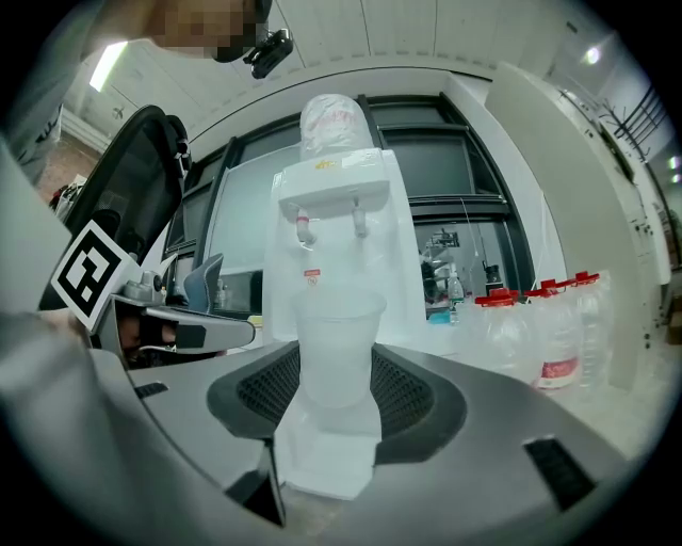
Seen from the camera, the point at (222, 211) lies at a depth of 136.3 centimetres.
Checking the point at (258, 367) against the point at (340, 158), the one with less depth is the point at (258, 367).
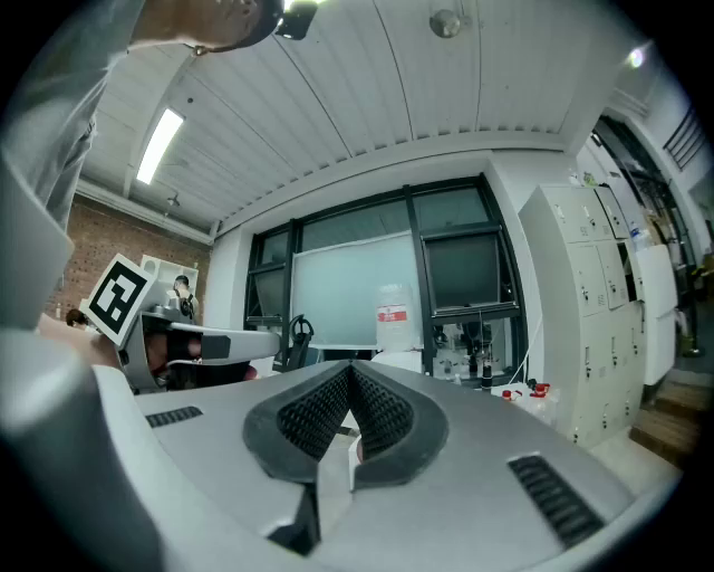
Seen from the camera, the point at (262, 380) lies at a depth of 7.2 centimetres.
Checking the point at (423, 140) against the point at (316, 390), the one with less depth is the point at (316, 390).
